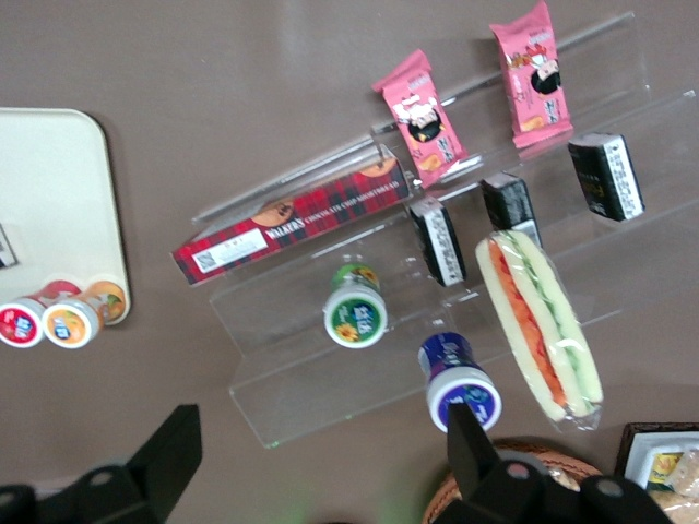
In the camera's view, shifting the gripper which way, left or right, would widen the sideways gap to the blue-lidded cup at pixel (x=461, y=382)?
(a) right (b) left
=> b
Say someone nudges the blue-lidded cup at pixel (x=461, y=382) straight toward the middle of the picture. Would it slide left or right?
(a) left (b) right
=> a
